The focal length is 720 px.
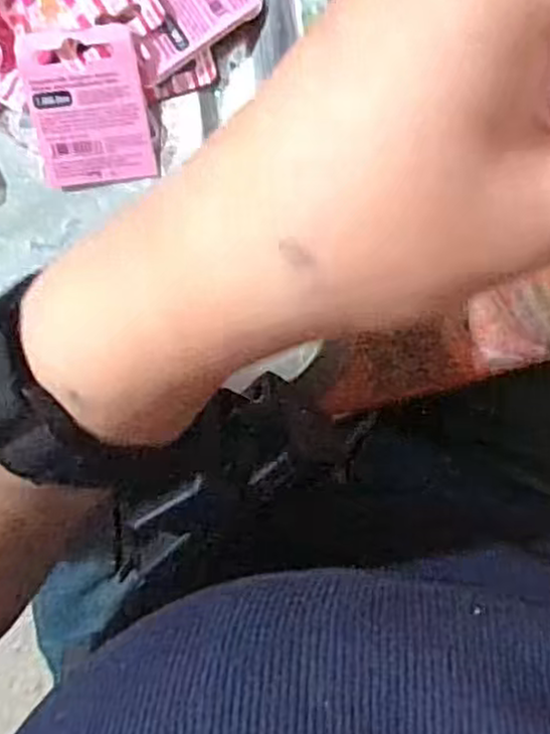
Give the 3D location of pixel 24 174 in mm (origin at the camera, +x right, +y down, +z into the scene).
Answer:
(-104, -82, 301)

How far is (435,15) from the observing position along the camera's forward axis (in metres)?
0.11

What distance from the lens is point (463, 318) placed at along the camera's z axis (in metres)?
0.30

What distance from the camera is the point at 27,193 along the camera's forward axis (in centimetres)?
30.3

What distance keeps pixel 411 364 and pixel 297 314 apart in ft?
0.58

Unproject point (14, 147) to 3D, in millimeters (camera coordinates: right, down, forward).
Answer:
(-108, -92, 299)

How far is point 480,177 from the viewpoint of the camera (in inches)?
4.69

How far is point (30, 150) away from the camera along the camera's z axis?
0.977 ft

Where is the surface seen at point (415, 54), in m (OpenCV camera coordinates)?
(0.022, -0.049, 0.109)

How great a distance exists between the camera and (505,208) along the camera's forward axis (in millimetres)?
123

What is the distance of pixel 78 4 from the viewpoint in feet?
0.89

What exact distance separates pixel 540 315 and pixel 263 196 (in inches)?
8.02

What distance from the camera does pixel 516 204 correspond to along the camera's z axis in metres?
0.12

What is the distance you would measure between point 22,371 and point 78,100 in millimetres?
159

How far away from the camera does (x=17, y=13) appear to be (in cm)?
27.8
